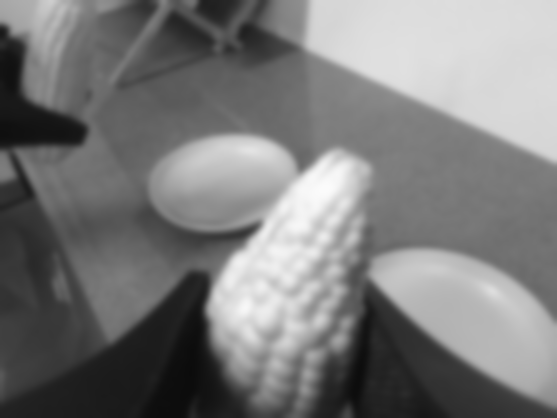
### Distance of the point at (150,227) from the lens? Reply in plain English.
Depth: 56.9 cm.

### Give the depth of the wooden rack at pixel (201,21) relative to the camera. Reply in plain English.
It's roughly 94.4 cm from the lens.

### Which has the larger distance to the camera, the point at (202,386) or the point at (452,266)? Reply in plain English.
The point at (452,266) is the farther one.

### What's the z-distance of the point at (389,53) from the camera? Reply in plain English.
About 78.1 cm from the camera.

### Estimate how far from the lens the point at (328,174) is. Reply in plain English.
That's 8.8 cm.

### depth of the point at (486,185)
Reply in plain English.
58.5 cm, roughly.

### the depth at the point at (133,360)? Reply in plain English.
Roughly 7.3 cm.

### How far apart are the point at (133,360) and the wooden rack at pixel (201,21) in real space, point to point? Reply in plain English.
I'd say 97.1 cm.

